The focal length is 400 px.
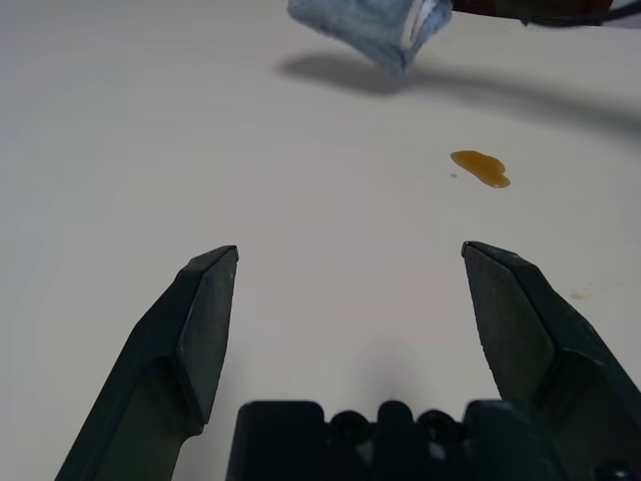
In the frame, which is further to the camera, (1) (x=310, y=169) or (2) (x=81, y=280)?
(1) (x=310, y=169)

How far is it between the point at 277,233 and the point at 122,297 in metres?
0.092

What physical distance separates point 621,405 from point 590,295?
17.9cm

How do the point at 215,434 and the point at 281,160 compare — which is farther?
the point at 281,160

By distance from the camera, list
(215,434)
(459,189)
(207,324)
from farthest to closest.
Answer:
(459,189), (215,434), (207,324)

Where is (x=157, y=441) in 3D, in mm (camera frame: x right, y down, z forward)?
(-32, 39, 77)

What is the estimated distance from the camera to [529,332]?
0.085 m

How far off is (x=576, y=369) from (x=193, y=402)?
0.077 meters

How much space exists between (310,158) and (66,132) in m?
0.206

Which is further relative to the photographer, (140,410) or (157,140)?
(157,140)

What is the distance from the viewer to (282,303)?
20.4 cm

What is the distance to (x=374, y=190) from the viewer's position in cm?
28.2

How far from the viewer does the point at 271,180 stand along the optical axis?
286mm

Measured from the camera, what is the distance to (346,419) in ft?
0.199

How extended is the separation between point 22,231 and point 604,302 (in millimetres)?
335

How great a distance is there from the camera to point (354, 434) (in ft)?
0.198

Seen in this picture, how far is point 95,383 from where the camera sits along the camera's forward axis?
0.166 meters

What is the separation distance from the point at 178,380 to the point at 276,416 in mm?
29

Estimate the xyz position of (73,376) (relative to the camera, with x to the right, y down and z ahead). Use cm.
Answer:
(-10.7, 5.8, 16.8)

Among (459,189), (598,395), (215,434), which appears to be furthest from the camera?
(459,189)

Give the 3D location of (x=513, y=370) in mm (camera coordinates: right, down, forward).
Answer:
(44, 30, 90)

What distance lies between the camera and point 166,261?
222mm

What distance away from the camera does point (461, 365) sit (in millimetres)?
180
